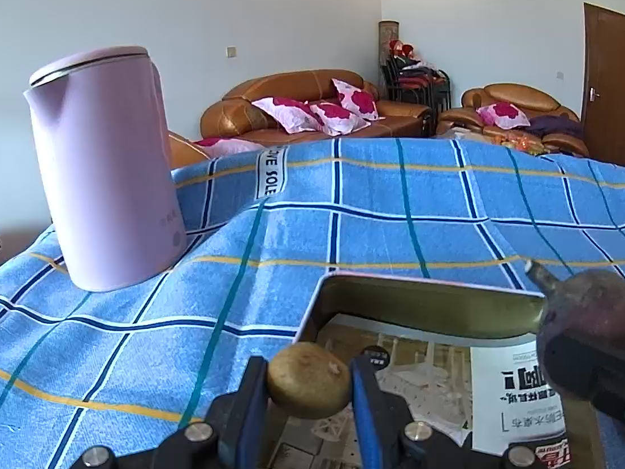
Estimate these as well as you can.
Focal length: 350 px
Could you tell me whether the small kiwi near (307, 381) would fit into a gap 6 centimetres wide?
yes
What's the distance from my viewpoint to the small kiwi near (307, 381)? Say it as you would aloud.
ten centimetres
